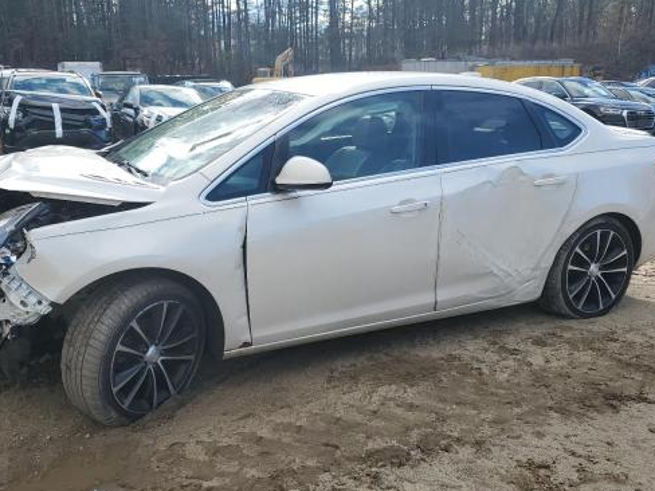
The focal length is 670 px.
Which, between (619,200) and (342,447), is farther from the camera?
(619,200)

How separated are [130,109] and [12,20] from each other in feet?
162

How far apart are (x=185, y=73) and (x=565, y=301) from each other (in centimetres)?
5457

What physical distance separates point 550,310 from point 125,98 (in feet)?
41.2

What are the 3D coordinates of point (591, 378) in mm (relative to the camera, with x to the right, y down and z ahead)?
(1489, 756, 3863)

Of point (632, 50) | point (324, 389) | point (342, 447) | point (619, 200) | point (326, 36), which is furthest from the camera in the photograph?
point (326, 36)

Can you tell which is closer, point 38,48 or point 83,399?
point 83,399

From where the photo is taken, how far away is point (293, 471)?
2.90 meters

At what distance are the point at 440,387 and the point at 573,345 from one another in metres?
1.12

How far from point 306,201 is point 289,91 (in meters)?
0.82

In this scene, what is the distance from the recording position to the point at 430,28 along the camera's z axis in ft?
215

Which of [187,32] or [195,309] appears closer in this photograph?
[195,309]

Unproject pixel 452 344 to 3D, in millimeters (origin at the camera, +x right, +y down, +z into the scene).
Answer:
(792, 625, 4286)

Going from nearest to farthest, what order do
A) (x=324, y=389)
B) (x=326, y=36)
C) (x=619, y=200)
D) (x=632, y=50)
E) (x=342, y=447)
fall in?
1. (x=342, y=447)
2. (x=324, y=389)
3. (x=619, y=200)
4. (x=632, y=50)
5. (x=326, y=36)

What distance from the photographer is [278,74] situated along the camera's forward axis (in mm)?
33154

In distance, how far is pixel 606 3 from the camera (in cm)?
6069

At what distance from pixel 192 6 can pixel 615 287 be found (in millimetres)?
60979

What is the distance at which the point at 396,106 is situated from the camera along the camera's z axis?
396 centimetres

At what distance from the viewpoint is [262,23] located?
2477 inches

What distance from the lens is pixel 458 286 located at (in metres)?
4.09

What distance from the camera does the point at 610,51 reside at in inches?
2079

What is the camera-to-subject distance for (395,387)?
3689 mm

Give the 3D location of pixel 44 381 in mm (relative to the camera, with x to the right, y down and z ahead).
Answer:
(-1572, 758, 3669)
